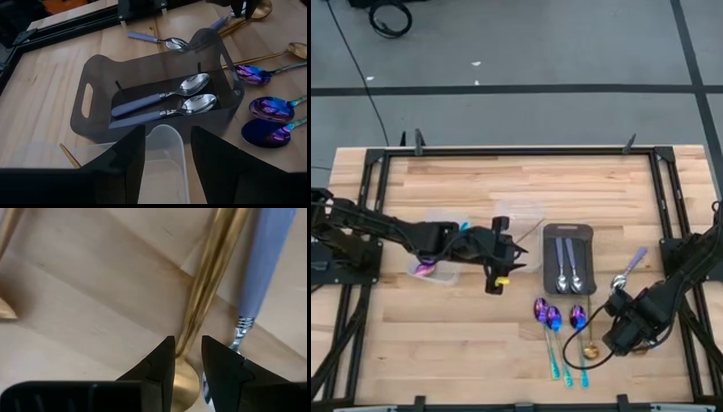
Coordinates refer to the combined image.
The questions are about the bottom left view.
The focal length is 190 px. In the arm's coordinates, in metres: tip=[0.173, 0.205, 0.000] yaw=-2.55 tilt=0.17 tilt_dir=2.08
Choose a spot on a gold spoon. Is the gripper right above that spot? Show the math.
Gold spoon: pixel (212, 275)
Going straight down, the gripper lands at: (190, 333)
Gap right in the image ≈ 0.011 m
Gap up in the image ≈ 0.037 m
Image right, in the arm's axes = (cos(yaw), sin(yaw)) = (cos(-2.55), sin(-2.55)) = (-0.830, -0.558)
Image up, in the arm's axes = (-sin(yaw), cos(yaw)) = (0.558, -0.830)
Move = gap right * image right + gap up * image up = 0.011 * (-0.830, -0.558) + 0.037 * (0.558, -0.830) = (0.012, -0.037) m
Target = tip + move = (0.173, 0.205) + (0.012, -0.037) = (0.185, 0.168) m
Length of the move = sqrt(0.012^2 + (-0.037)^2) = 0.039 m
Lined up (within 0.02 m)? 0.039 >= 0.02, so no
